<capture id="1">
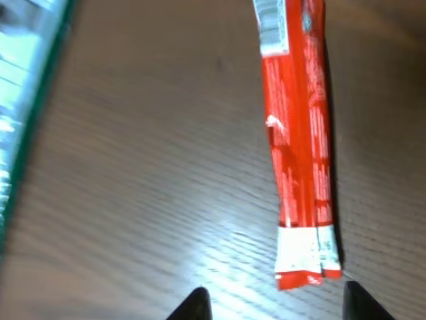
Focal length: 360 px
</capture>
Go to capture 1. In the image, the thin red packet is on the right.
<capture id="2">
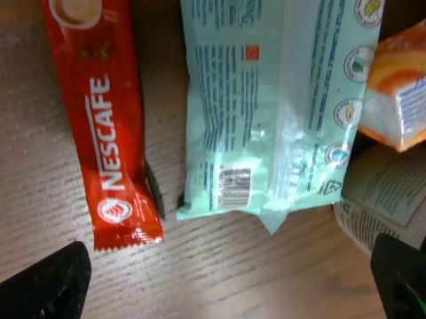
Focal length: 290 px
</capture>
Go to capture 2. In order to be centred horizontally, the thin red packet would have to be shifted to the right.
